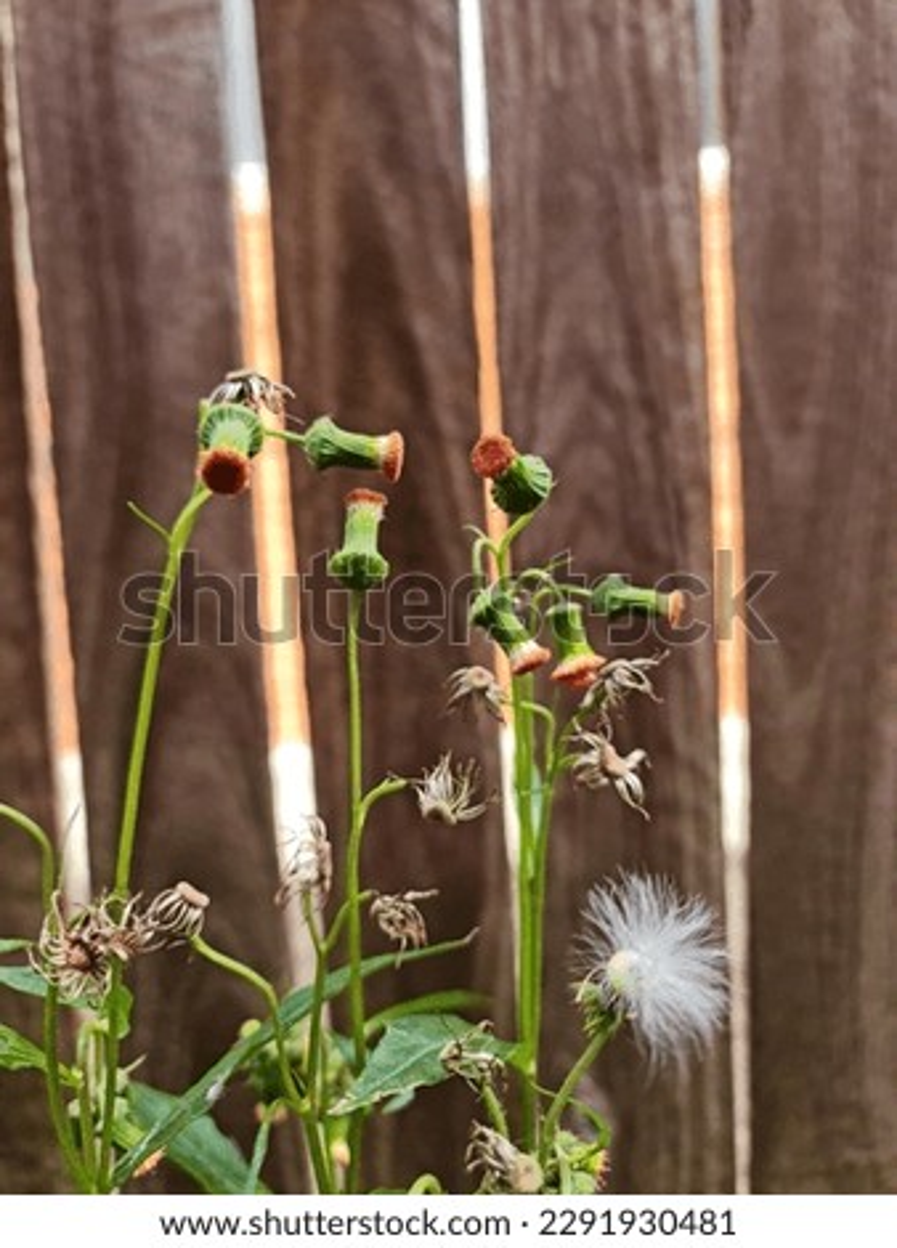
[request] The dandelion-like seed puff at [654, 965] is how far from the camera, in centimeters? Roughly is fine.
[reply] 32 centimeters from the camera.
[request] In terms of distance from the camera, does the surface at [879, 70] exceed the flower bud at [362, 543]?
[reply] yes
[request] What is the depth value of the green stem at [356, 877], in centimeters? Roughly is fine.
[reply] Approximately 33 centimeters.
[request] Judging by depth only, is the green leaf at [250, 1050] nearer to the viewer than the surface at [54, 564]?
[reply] yes
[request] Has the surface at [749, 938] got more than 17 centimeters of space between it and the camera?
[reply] yes
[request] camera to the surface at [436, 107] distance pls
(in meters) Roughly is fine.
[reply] That's 0.35 meters.
